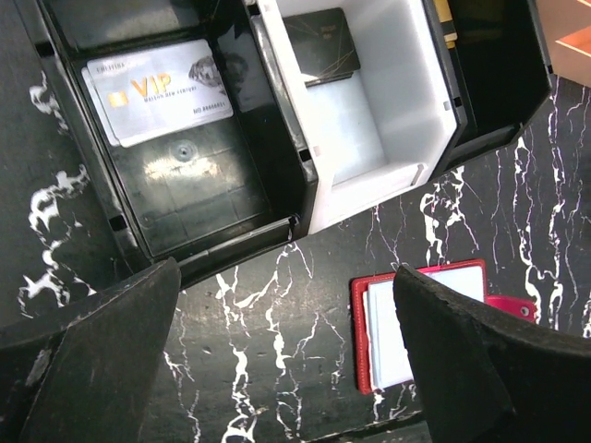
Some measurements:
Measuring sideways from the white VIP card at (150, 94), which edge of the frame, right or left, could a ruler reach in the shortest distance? left
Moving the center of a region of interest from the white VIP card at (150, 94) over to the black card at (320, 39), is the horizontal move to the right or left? right
